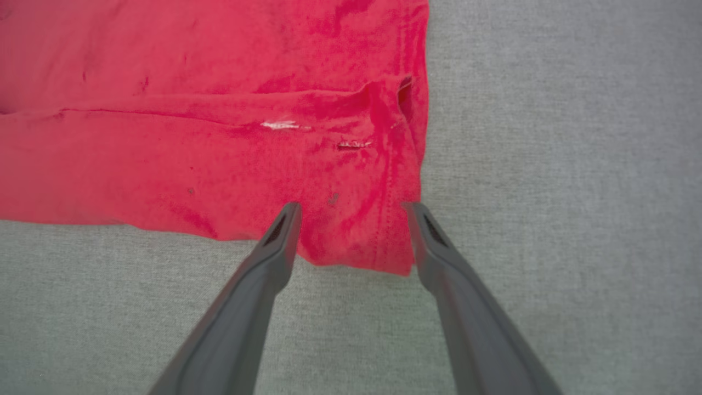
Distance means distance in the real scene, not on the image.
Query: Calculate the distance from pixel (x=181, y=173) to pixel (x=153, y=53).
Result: 95 millimetres
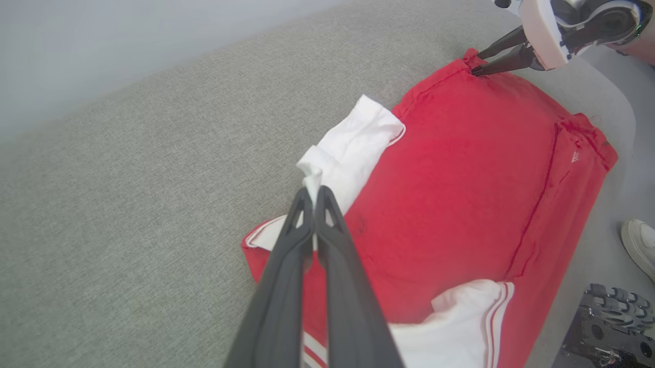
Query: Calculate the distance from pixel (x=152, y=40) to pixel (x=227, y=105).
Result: 269 millimetres
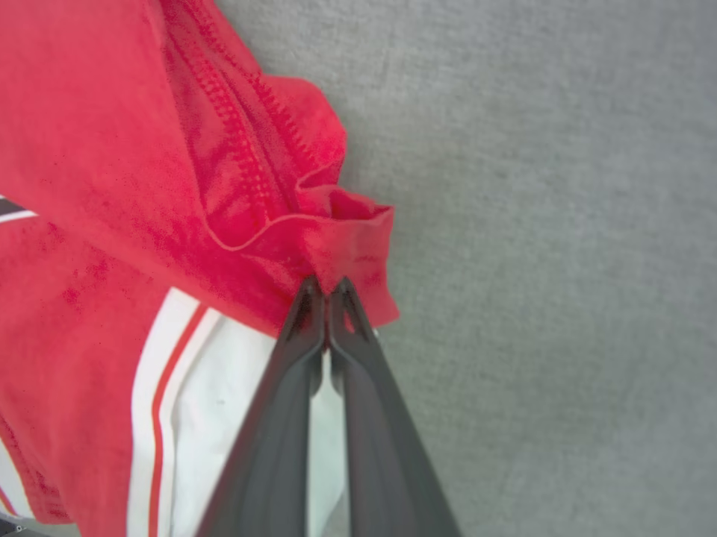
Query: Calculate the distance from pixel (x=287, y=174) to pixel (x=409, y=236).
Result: 45 millimetres
